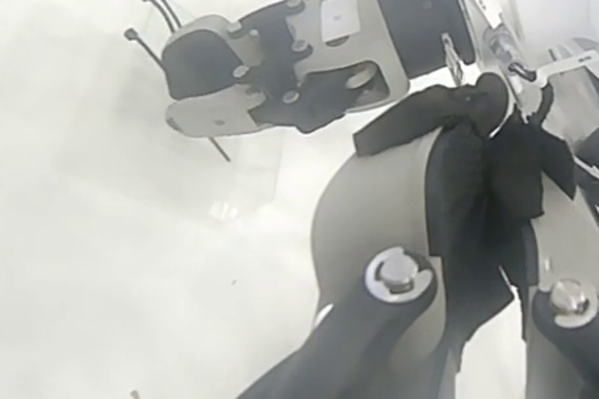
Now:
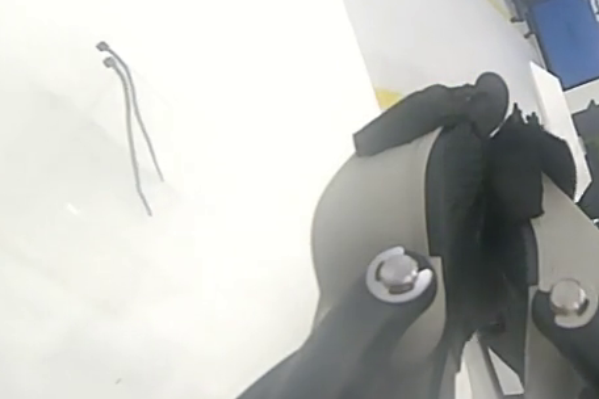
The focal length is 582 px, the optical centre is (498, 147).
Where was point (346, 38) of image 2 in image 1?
out of view
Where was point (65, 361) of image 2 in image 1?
[183, 272]
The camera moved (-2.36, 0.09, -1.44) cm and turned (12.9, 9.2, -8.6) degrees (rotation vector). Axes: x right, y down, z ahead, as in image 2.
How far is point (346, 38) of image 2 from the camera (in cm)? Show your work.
Same point in image 1: out of view, so can't triangulate
Depth ~ 69.5 cm
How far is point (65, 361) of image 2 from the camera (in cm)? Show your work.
Same point in image 1: (183, 272)
Lens distortion: small
Without the rotation = (183, 272) rotated by (-12.9, -9.2, 8.6) degrees = (-11, 375)
Parallax in x = -11 - 65 = -76 px
Pixels from centre = -11 - 498 = -509 px
Depth = (focal length * move right - pixels from centre * move ahead) / parallax = (582 * (-2.36) - (-509) * (-1.44)) / (-76) = (-1373.52 - 732.96) / (-76) = -2106.48 / (-76) = 27.7 cm
